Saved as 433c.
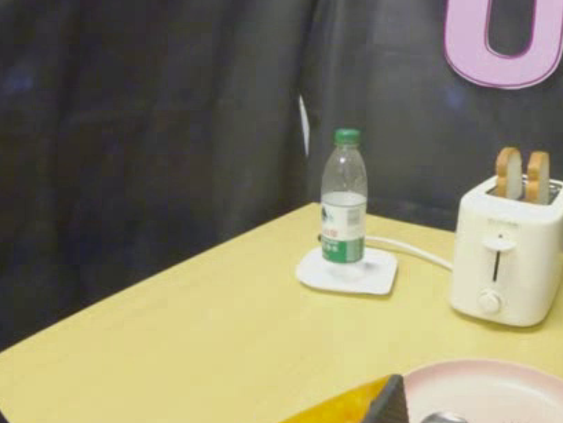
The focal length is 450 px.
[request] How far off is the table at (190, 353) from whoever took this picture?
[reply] around 49.5 cm
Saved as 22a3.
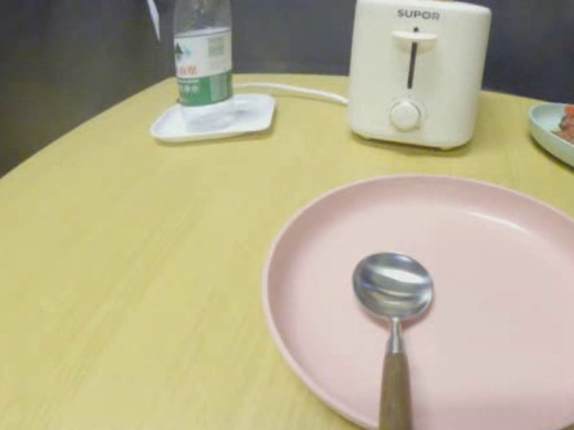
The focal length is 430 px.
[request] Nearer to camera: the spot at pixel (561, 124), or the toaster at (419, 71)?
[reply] the toaster at (419, 71)
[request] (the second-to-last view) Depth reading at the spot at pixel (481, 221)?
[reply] around 45.8 cm
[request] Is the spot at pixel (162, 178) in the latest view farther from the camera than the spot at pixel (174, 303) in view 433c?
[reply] no
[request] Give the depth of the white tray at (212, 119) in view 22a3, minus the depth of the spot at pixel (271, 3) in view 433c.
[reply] -45.4 cm
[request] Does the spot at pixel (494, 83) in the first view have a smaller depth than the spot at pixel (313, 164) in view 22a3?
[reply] no
